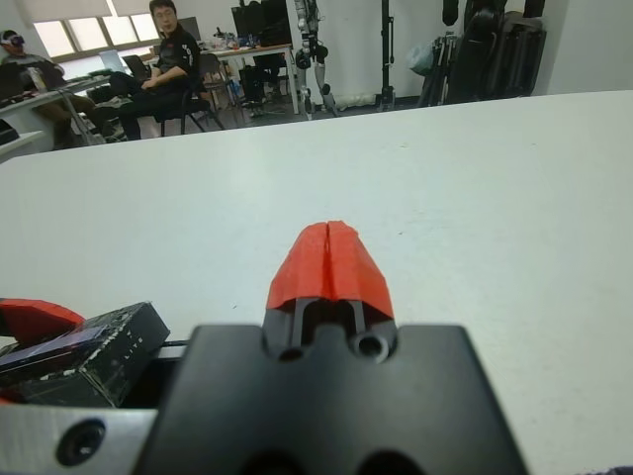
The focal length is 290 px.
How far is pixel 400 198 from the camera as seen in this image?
328mm

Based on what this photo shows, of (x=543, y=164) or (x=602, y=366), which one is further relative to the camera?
(x=543, y=164)

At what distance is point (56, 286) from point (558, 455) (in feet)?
1.242

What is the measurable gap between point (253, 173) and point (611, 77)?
2.022 metres

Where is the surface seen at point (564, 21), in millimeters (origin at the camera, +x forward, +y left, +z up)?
(1587, -1334, 1316)

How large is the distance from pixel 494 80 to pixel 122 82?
2618 millimetres

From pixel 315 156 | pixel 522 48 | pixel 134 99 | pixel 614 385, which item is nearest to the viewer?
pixel 614 385

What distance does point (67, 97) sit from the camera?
8.004 ft

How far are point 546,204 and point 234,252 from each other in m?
0.303

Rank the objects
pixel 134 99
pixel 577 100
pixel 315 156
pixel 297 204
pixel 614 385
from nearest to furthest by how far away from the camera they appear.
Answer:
pixel 614 385 → pixel 297 204 → pixel 315 156 → pixel 577 100 → pixel 134 99

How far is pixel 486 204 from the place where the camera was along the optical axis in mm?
297

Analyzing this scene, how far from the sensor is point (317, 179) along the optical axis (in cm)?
39.3

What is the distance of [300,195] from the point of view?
361mm

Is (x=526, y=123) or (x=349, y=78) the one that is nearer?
(x=526, y=123)

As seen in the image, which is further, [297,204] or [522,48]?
[522,48]

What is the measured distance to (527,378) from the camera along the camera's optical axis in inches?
6.06

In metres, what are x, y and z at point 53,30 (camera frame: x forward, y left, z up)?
(2.936, 2.855, 2.372)

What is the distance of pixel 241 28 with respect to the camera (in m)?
2.895

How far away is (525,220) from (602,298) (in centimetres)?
10.0

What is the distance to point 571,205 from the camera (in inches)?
10.97

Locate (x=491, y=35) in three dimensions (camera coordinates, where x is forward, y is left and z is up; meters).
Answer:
(1.483, -0.841, 1.128)

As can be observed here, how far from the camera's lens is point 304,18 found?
219.4cm

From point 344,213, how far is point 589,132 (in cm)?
41.2
